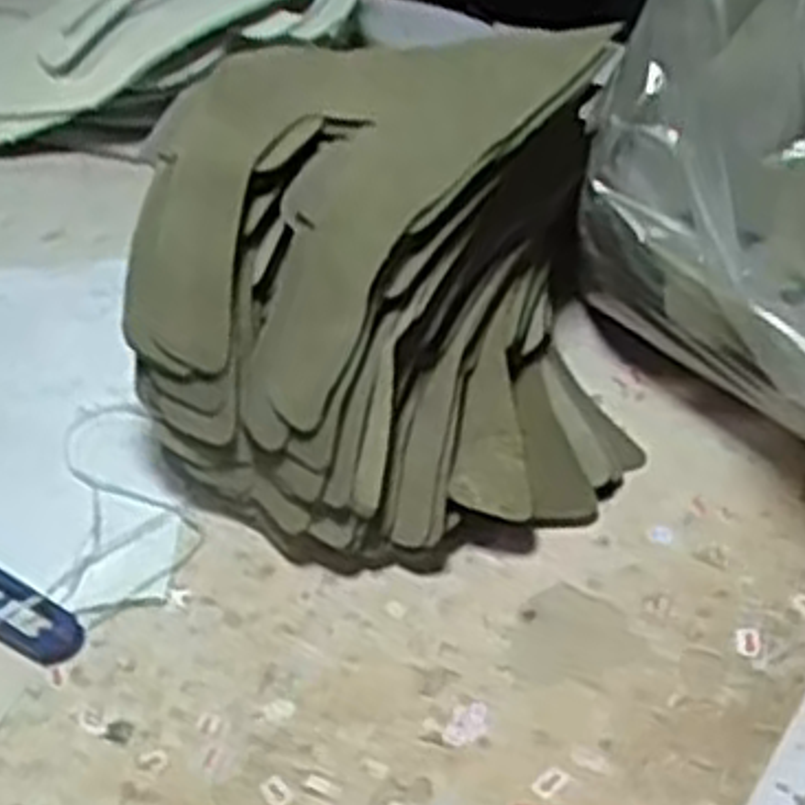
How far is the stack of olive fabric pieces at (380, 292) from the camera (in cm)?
51.0
